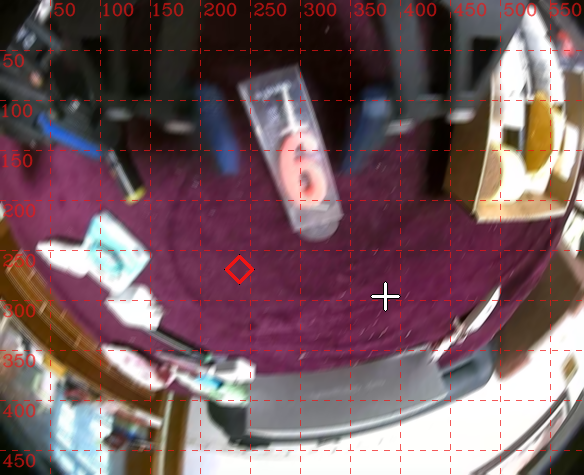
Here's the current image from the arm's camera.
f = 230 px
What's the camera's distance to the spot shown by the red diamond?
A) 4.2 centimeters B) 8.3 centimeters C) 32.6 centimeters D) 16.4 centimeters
D
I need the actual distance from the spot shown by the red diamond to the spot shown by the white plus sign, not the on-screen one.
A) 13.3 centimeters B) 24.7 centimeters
A
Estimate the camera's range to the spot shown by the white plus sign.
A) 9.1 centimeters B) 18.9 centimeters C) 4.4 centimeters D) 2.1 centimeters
B
